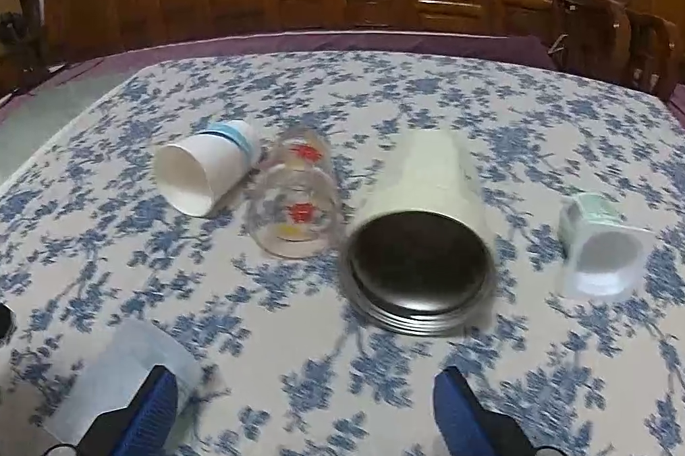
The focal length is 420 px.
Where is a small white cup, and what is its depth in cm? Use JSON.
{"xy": [602, 245], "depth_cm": 22.1}
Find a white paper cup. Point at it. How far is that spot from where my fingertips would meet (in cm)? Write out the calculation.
Where the fingertips would meet: at (308, 381), depth ≈ 12.9 cm
White paper cup: at (207, 167), depth ≈ 32.1 cm
Forward = object depth - fingertip depth = 32.1 - 12.9 = 19.2 cm
Right of the fingertips ≈ -8.0 cm
Down from the fingertips ≈ -11.7 cm
Distance = √(forward² + right² + down²) = √(19.2² + (-8.0)² + (-11.7)²) = 23.9 cm
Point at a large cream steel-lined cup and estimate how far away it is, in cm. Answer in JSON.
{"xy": [420, 245], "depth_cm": 24.9}
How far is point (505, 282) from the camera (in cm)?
26.8
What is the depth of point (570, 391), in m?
0.20
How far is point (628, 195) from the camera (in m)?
0.32
